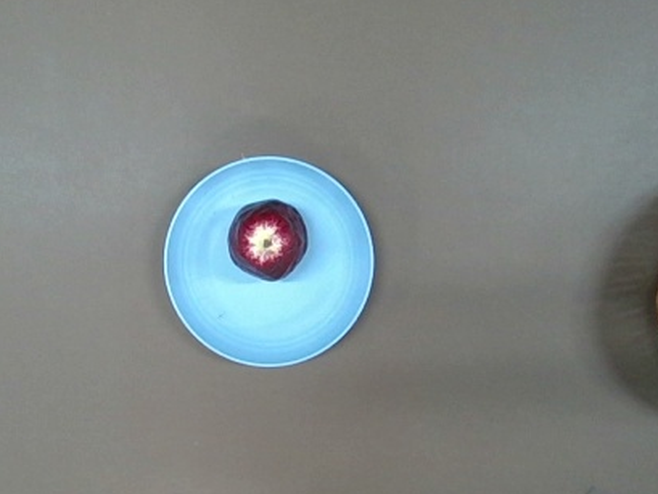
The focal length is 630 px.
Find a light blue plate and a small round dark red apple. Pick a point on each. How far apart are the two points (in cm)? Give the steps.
Light blue plate: at (256, 322), depth ≈ 62.4 cm
Small round dark red apple: at (266, 230), depth ≈ 52.8 cm
Offset across the image ≈ 7.7 cm
Depth offset = 62.4 - 52.8 = 9.6 cm
Total distance = √(offset across the image² + depth offset²) = √(7.7² + 9.6²) = 12.3 cm
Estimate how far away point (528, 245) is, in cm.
61.0
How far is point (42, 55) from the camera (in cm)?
58.9
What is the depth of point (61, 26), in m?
0.584
